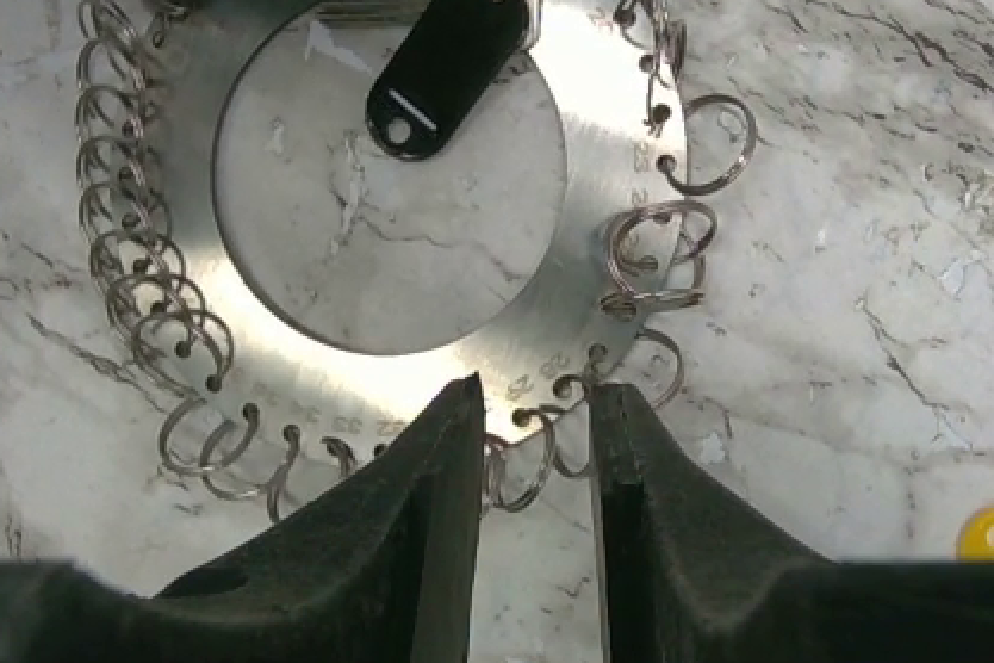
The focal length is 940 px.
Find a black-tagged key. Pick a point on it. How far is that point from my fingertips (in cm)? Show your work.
Where the fingertips would meet: at (535, 398), depth ≈ 14.9 cm
Black-tagged key: at (470, 29), depth ≈ 21.2 cm
Ahead = object depth - fingertip depth = 21.2 - 14.9 = 6.3 cm
Right of the fingertips ≈ -1.8 cm
Down from the fingertips ≈ -7.6 cm
Straight-line distance = sqrt(ahead^2 + right^2 + down^2) = sqrt(6.3^2 + (-1.8)^2 + (-7.6)^2) = 10.0 cm
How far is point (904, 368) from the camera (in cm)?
20.3
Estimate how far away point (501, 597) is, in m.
0.215
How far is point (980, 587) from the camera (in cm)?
3.4
